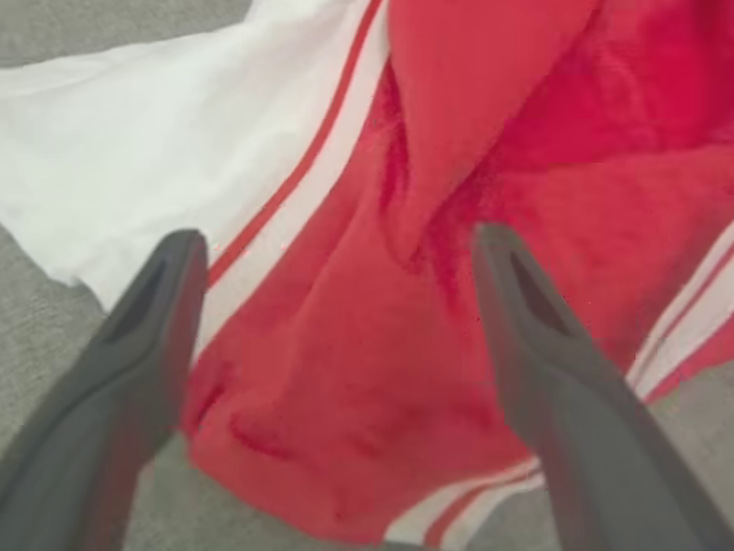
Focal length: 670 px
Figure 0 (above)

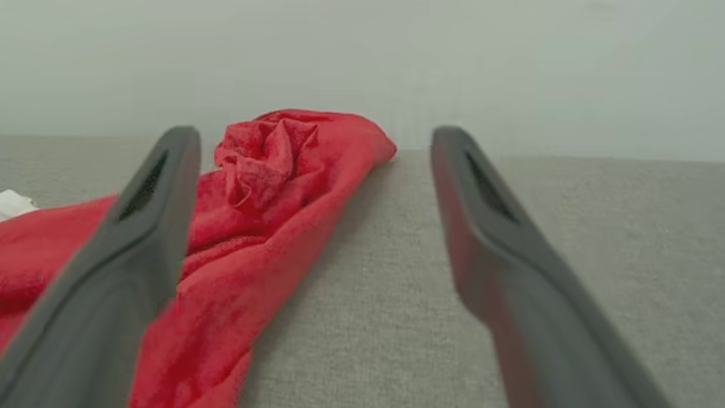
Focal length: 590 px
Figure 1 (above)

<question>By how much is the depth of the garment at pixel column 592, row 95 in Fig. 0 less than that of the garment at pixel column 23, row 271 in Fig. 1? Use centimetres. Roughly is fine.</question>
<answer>6 cm</answer>
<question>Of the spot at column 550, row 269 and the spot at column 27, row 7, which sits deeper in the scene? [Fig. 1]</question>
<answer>the spot at column 27, row 7</answer>
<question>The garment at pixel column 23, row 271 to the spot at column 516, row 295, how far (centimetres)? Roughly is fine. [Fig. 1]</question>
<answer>~27 cm</answer>
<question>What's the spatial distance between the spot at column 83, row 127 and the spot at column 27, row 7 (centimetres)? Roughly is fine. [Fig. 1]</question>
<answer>~15 cm</answer>
